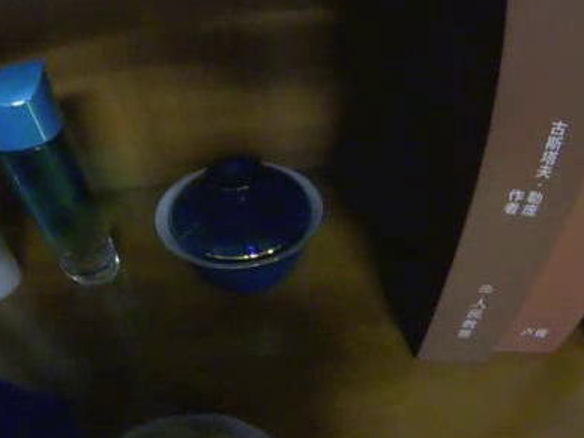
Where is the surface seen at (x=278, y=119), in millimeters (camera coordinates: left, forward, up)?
(6, 297, 70)

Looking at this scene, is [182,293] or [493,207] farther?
[182,293]

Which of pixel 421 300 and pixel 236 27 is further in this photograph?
pixel 236 27

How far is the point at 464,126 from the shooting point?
139mm

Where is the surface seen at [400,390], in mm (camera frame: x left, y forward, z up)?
(-50, 198, -83)

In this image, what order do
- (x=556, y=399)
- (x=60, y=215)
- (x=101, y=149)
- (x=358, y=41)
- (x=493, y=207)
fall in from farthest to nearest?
(x=101, y=149) > (x=358, y=41) > (x=60, y=215) > (x=556, y=399) > (x=493, y=207)

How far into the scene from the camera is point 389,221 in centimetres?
27.9

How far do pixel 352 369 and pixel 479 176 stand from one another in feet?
0.40

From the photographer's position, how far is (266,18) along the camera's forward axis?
250 mm

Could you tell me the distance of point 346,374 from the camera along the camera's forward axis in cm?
20.6

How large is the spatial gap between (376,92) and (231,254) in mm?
156

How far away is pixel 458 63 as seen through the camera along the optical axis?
0.14 metres

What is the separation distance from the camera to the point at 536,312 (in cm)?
18.2

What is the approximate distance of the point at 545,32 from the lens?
0.10 meters

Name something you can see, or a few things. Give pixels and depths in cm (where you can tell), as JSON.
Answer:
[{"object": "dark blue lidded bowl", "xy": [239, 221], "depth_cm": 21.0}, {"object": "blue-capped clear bottle", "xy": [47, 168]}]

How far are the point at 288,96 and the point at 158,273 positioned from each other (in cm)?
14.1

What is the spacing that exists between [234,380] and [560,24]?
7.78 inches

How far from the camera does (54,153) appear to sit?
20.0cm
